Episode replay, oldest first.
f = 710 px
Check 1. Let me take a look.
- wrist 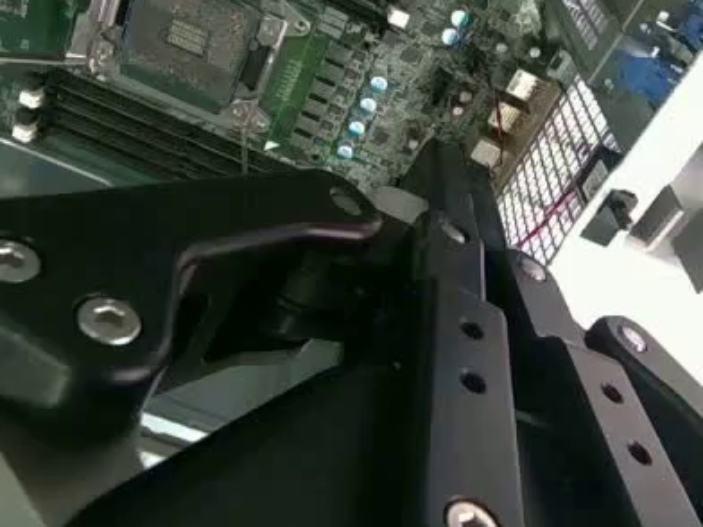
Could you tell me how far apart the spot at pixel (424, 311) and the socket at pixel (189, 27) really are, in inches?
I'd say 11.2 inches.

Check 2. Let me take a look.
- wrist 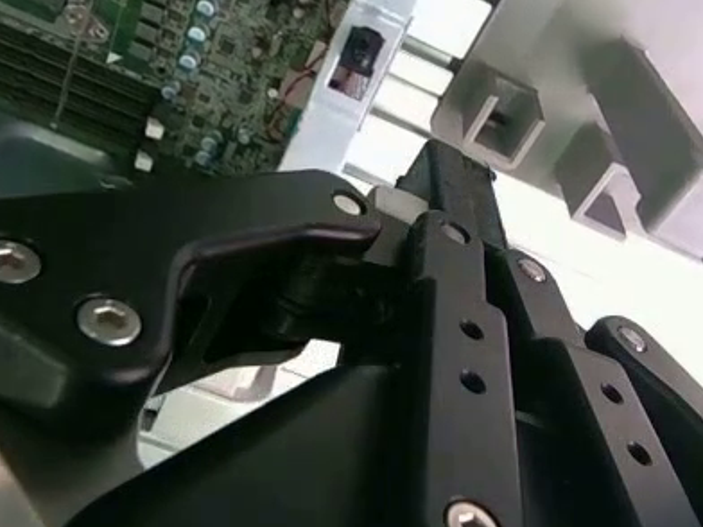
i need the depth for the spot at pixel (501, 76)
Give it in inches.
Close to 13.8 inches.

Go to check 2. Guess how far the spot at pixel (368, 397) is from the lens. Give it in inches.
I'd say 3.4 inches.

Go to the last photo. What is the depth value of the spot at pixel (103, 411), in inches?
2.8 inches, roughly.

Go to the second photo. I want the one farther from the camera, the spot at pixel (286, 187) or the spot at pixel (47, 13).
Farther: the spot at pixel (47, 13)

